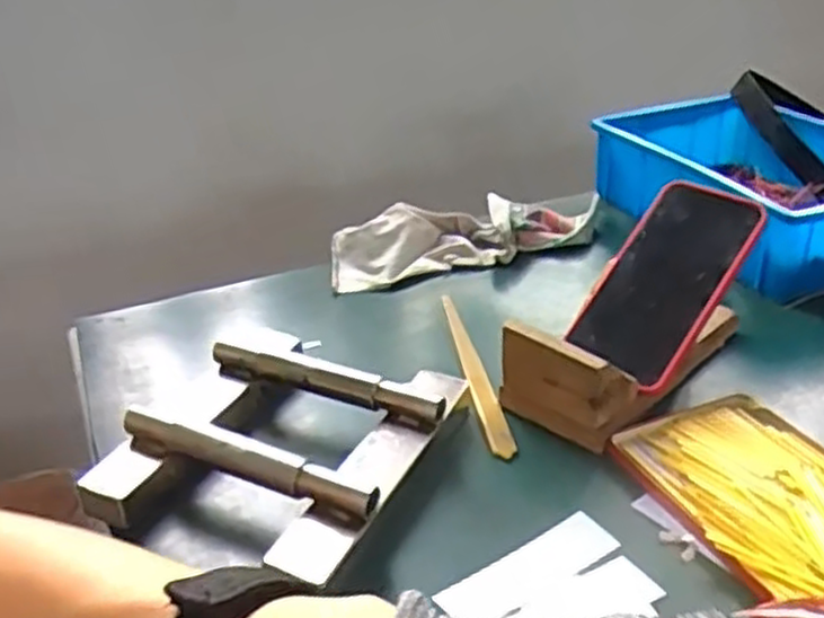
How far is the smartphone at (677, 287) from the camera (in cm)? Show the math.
Edge pixels: (723, 192), (611, 366)
True size across the line of sight ≈ 14.8 cm
Apparent size = √((723 − 611)² + (366 − 192)²) = 207 px
Focal length ≈ 850 px
Depth = focal length × true size / apparent size = 850 × 14.8 / 207 = 60.8 cm
